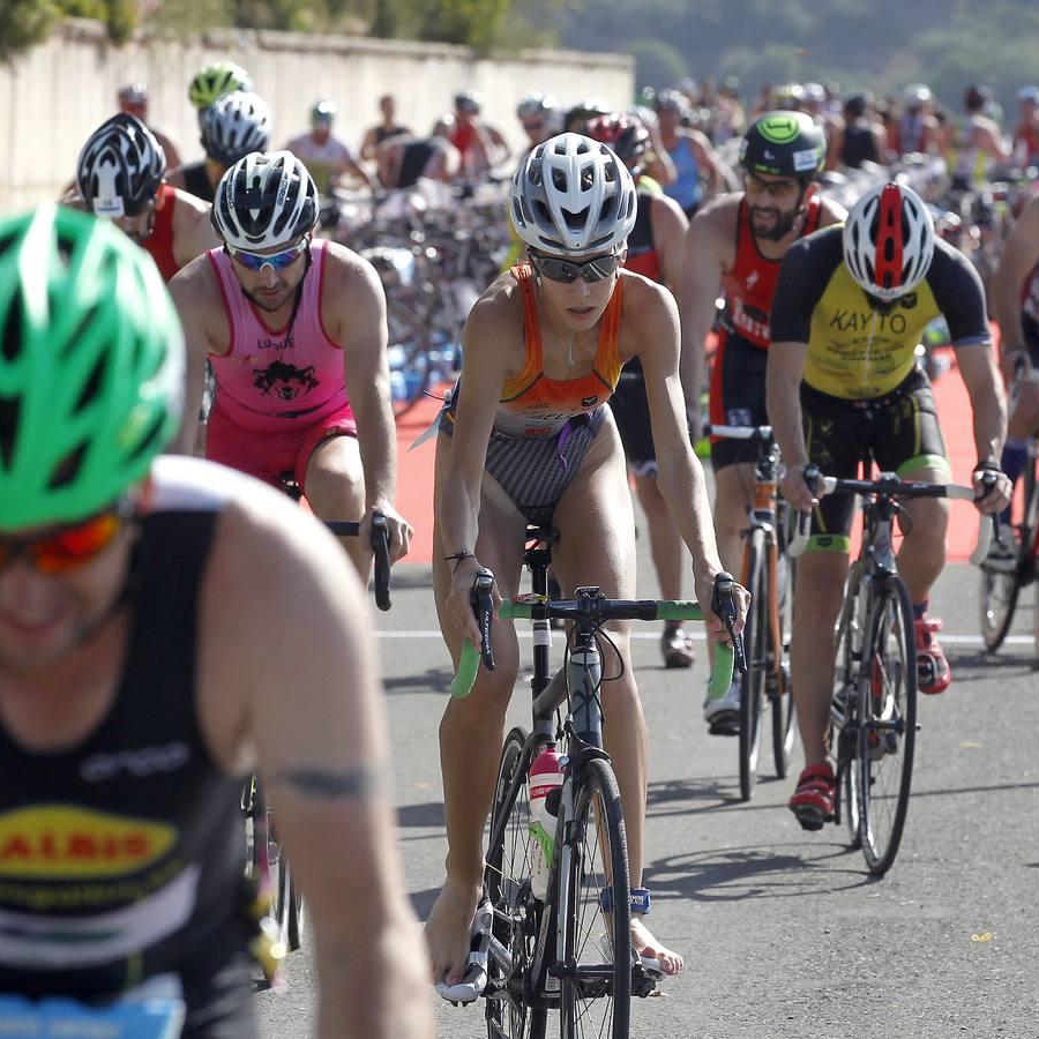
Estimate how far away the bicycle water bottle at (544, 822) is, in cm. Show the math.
Edge pixels: (554, 745), (536, 898)
Real span ≈ 30.5 cm
Span in pixels = √((554 - 536)² + (898 - 745)²) = 154 px
Focal length ≈ 4920 px
Distance = focal length · real span / span in pixels = 4920 · 30.5 / 154 = 974.4 cm
